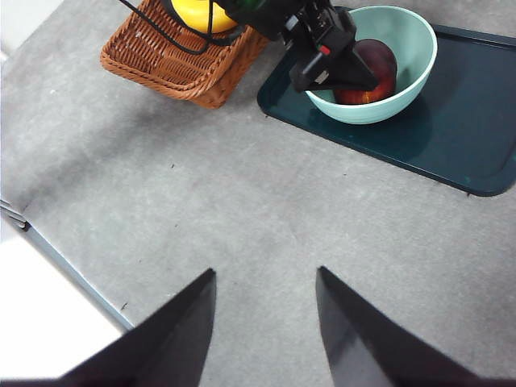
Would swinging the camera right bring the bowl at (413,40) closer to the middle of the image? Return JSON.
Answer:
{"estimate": "yes"}
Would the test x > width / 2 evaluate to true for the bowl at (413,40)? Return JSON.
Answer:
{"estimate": "yes"}
